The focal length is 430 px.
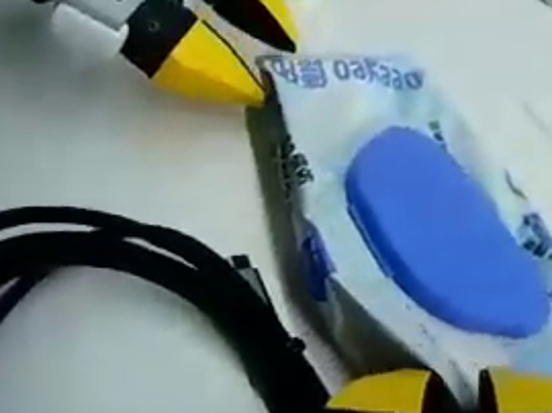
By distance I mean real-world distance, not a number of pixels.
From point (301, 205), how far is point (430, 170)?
0.228ft

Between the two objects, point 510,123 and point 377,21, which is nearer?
point 510,123

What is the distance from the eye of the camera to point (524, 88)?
34.4 centimetres

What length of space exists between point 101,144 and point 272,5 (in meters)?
0.099

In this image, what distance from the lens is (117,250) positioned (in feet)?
0.424

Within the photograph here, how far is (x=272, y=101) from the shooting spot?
201 millimetres

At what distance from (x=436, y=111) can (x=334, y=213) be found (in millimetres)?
118

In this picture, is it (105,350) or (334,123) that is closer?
(105,350)

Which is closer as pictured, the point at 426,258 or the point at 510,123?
the point at 426,258

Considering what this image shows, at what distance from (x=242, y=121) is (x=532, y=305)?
14.9 cm

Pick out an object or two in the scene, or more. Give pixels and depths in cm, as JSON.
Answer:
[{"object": "wipes pack", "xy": [434, 234], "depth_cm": 15.5}]

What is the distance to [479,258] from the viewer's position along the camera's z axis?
0.503 ft

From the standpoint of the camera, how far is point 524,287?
0.150 metres

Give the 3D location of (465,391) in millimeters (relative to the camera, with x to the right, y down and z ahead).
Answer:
(52, 57, 113)

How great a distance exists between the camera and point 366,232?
150 millimetres

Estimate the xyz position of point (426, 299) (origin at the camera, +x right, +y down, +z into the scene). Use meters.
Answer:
(0.049, 0.032, 0.137)

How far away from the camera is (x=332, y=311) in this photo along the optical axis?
134 millimetres

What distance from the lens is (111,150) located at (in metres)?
0.168
